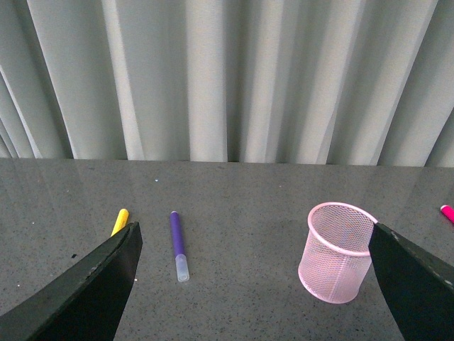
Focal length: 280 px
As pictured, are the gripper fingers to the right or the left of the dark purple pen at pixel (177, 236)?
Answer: Right
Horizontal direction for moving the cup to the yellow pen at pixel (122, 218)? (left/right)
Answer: Left
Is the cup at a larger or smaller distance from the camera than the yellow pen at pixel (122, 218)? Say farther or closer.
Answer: Closer
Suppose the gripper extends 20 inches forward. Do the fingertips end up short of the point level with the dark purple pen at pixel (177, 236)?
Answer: No
